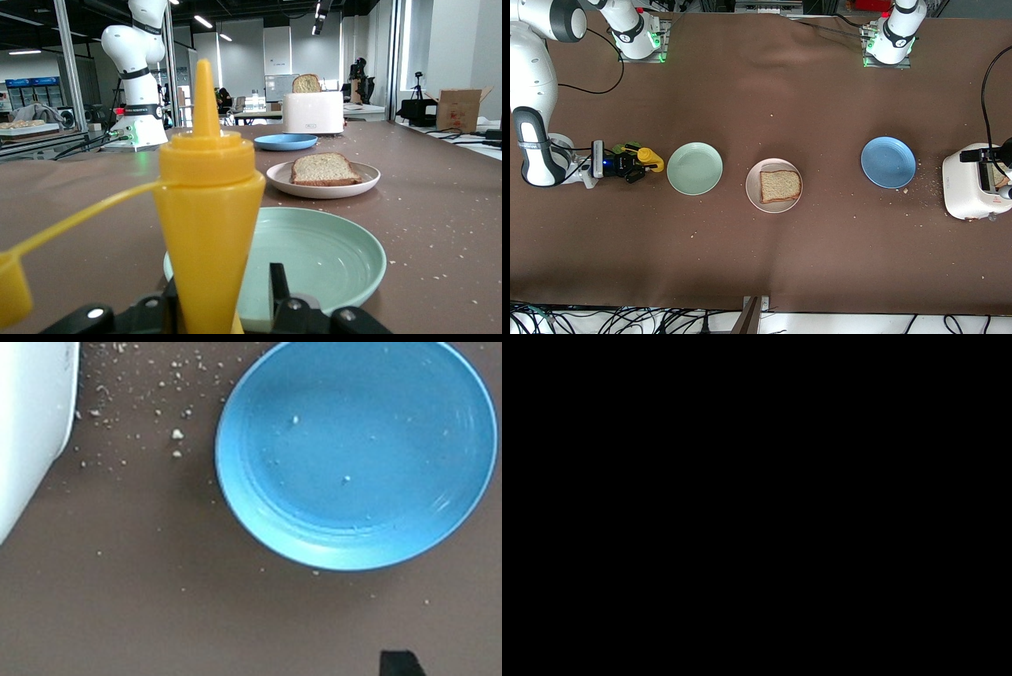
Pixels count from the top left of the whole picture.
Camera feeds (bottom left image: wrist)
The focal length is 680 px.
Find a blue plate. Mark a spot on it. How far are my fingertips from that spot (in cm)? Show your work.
Where the fingertips would meet: at (186, 668), depth ≈ 16.4 cm
Blue plate: at (353, 446), depth ≈ 49.7 cm
Forward = object depth - fingertip depth = 49.7 - 16.4 = 33.3 cm
Right of the fingertips ≈ 10.1 cm
Down from the fingertips ≈ -3.8 cm
Distance = √(forward² + right² + down²) = √(33.3² + 10.1² + (-3.8)²) = 35.0 cm
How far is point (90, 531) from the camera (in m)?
0.537
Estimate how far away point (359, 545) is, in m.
0.518
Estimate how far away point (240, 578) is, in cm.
55.2
